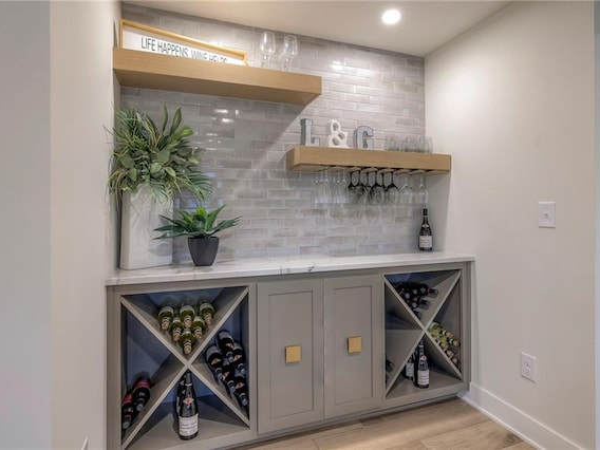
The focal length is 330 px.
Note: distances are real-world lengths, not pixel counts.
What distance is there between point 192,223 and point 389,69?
1833 millimetres

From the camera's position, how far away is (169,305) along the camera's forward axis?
1.83 metres

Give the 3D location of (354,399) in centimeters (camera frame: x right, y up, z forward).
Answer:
(30, -97, 182)

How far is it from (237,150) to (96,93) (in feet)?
2.93

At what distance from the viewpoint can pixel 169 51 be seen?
1.78 m

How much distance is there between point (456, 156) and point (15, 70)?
2.26 meters

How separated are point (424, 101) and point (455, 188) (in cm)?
77

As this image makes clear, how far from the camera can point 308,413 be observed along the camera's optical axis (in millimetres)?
1731

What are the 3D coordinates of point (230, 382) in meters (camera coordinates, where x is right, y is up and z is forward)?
(-0.36, -0.83, 1.73)

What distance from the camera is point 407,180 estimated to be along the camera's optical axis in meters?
2.45

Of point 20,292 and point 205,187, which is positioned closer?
point 20,292

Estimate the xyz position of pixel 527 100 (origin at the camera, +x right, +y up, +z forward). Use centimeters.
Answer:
(121, 66, 173)

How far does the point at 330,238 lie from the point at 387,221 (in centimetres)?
47

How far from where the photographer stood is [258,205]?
2105mm

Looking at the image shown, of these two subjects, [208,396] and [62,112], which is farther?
[208,396]

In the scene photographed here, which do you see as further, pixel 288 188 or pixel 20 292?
pixel 288 188

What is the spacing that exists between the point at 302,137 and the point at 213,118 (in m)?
0.55

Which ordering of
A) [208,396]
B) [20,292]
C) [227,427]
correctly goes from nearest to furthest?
1. [20,292]
2. [227,427]
3. [208,396]

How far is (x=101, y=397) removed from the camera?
53.7 inches

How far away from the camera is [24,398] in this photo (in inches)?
29.0

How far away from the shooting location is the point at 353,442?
5.66 ft

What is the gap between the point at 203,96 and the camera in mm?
1987

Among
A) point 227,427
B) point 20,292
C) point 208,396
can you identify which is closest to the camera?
point 20,292
